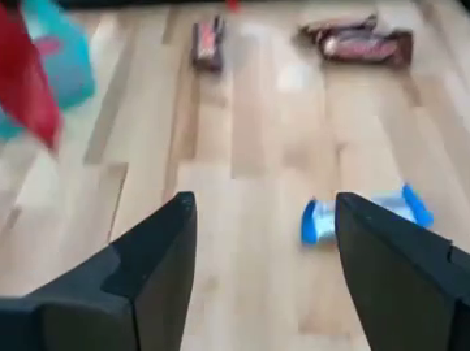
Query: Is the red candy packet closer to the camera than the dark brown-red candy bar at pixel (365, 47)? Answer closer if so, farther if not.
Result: Closer.
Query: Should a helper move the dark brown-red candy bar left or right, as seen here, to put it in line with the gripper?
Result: Left.
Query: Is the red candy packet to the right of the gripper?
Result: No.
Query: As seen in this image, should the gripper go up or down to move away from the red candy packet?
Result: Down.
